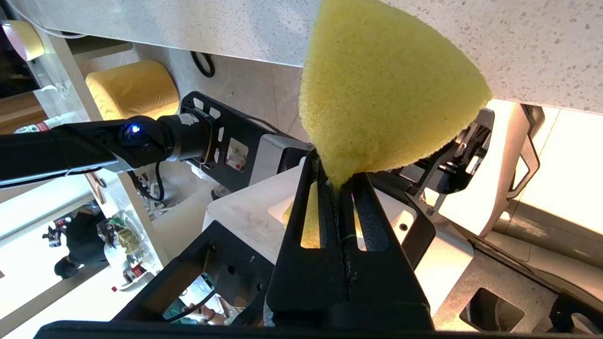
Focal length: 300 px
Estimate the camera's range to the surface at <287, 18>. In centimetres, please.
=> 37.3 cm
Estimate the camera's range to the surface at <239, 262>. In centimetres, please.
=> 26.3 cm
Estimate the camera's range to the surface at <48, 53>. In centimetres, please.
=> 96.8 cm
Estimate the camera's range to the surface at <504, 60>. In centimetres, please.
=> 26.6 cm
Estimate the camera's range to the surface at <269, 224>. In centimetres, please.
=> 30.3 cm
